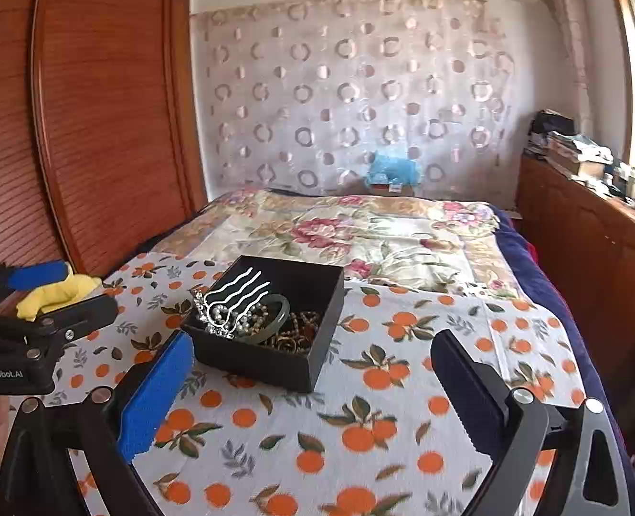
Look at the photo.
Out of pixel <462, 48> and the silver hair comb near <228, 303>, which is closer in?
The silver hair comb near <228, 303> is closer to the camera.
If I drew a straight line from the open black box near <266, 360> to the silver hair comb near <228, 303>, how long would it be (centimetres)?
Straight line: 10.2 cm.
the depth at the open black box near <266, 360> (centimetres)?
The open black box near <266, 360> sits about 23.1 cm away.
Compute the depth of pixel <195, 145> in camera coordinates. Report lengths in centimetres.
The depth is 208.9 cm.
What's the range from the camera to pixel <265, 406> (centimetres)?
23.5 cm.
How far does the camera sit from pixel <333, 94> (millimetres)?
Roughly 1802 mm.
